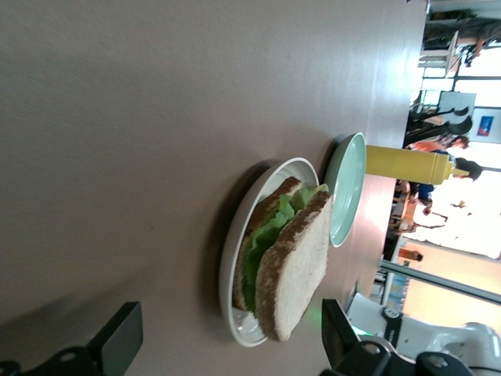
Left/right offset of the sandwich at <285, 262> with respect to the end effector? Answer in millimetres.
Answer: right: 35 mm
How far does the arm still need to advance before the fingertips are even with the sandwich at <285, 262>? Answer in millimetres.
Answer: around 69 mm
